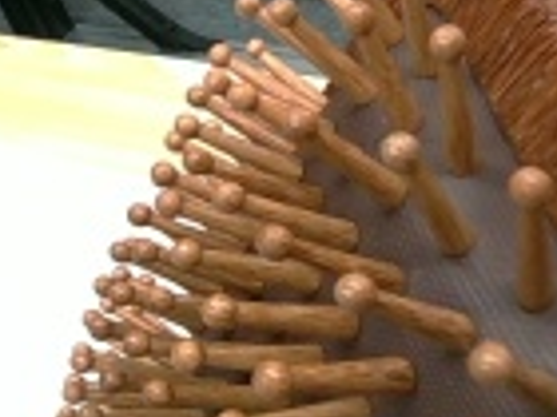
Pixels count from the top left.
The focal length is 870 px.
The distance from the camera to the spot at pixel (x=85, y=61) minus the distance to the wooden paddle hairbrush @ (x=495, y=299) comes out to 42.4 centimeters.
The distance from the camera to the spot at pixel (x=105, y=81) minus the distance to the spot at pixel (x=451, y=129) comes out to 40.1 centimeters.
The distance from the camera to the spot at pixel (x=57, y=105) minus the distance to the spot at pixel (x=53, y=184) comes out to 6.6 centimeters.
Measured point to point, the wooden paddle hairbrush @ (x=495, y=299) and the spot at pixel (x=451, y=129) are 1.5 centimeters apart.
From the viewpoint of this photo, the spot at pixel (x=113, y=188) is 38.9 centimeters away.
